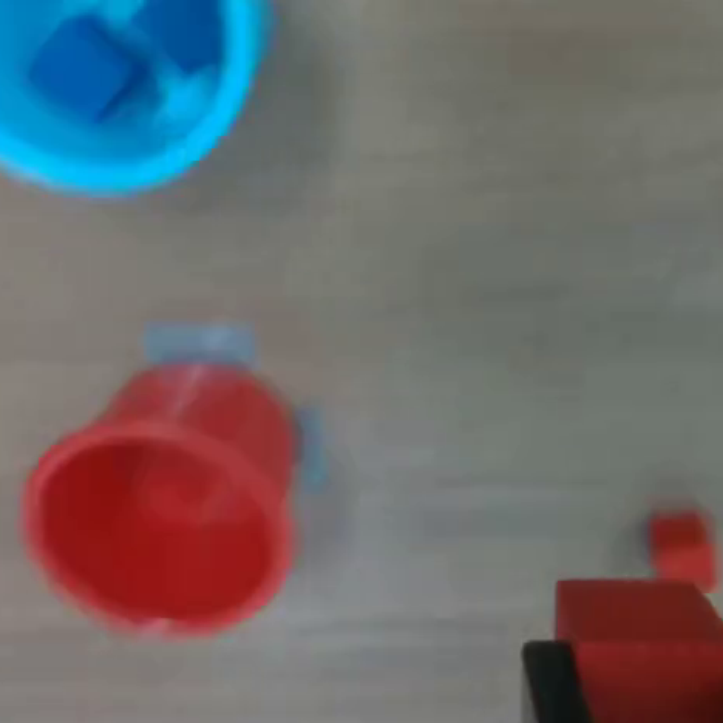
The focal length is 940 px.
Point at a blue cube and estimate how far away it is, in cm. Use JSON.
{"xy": [82, 68], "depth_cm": 30.7}
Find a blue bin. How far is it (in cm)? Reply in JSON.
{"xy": [127, 153], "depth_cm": 29.0}
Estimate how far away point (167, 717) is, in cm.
47.8
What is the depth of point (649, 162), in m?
0.354
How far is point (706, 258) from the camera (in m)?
0.370
